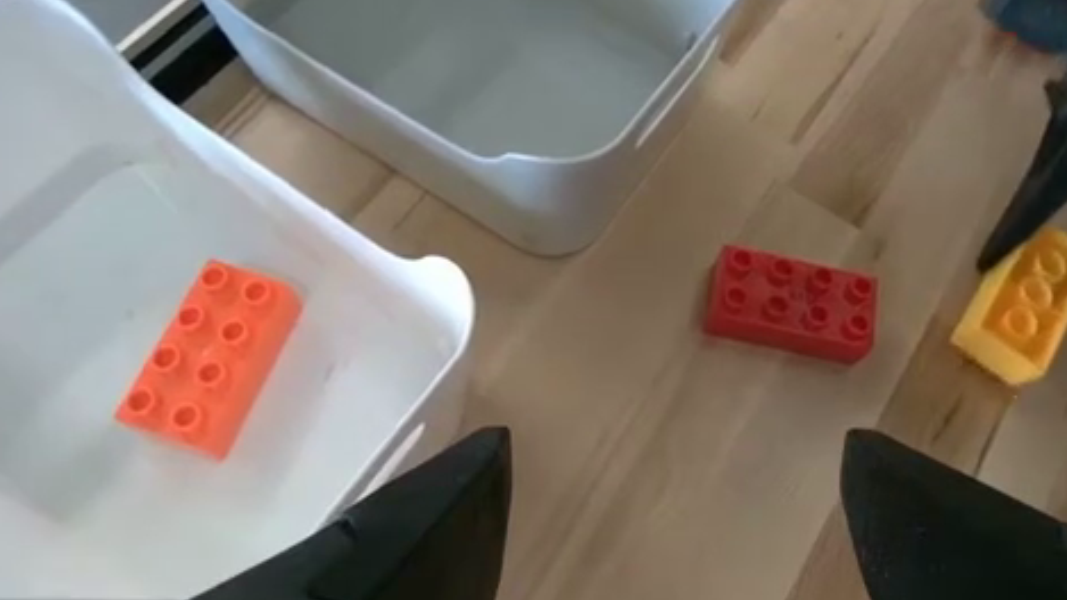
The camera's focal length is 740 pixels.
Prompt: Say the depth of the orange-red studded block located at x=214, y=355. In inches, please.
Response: 9.8 in

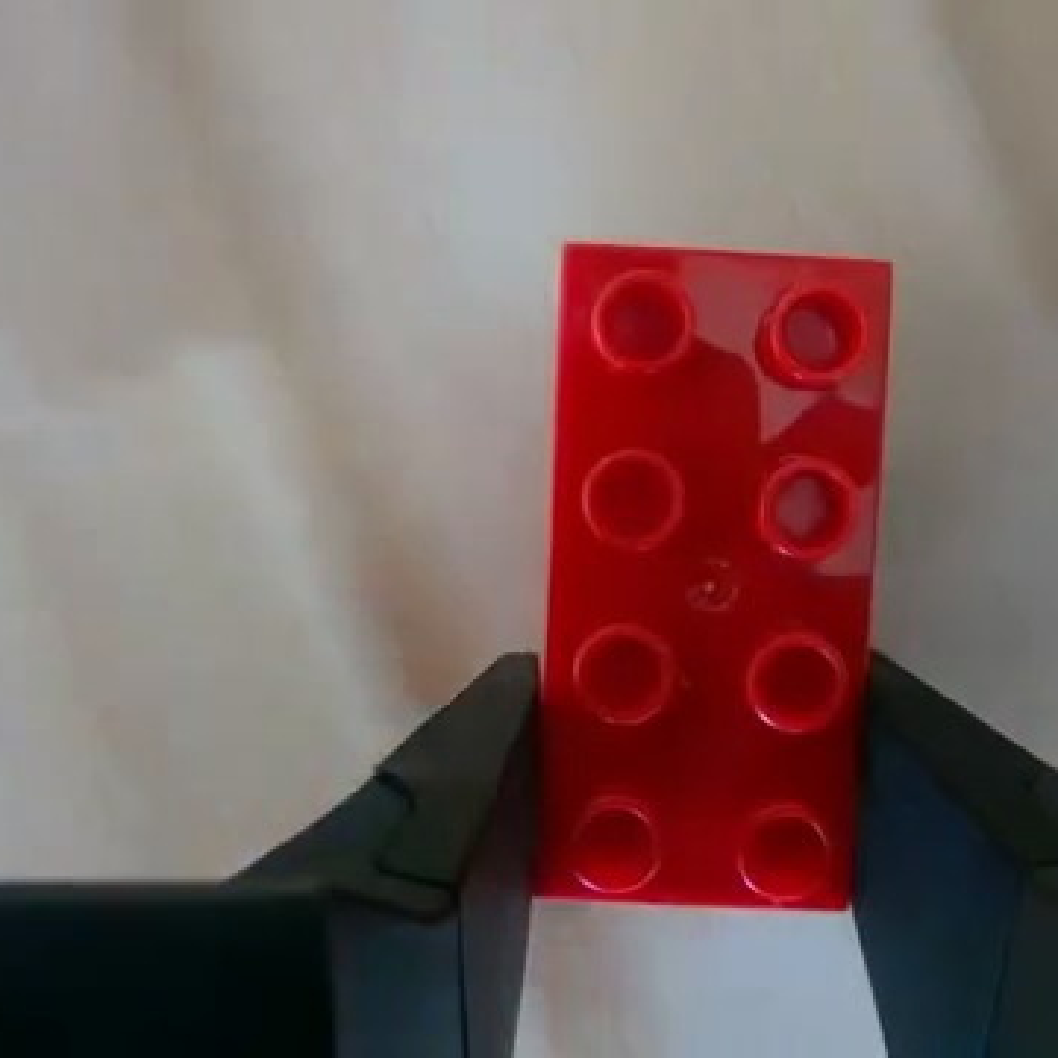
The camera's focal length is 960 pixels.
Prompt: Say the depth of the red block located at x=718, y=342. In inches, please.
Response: 3.5 in

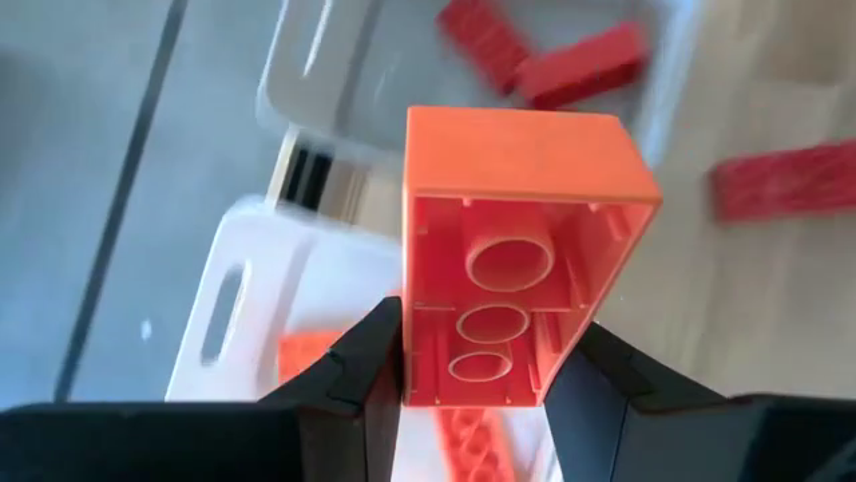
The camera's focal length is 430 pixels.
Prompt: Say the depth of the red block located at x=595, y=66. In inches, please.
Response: 8.7 in

